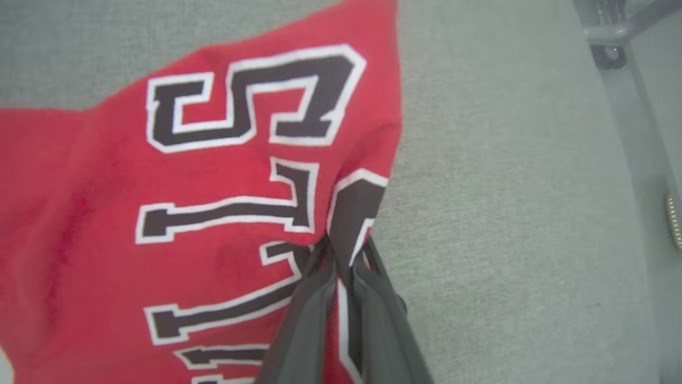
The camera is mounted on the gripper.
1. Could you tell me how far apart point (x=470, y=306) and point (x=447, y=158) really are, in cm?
Roughly 8.3 cm.
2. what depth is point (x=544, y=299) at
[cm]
I'd estimate 15.3 cm.
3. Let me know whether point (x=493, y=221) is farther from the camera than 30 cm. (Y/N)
N.
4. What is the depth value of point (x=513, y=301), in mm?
Its depth is about 147 mm.
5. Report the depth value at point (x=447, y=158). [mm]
The depth is 149 mm.
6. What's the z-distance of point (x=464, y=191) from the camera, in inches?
The depth is 5.8 in.
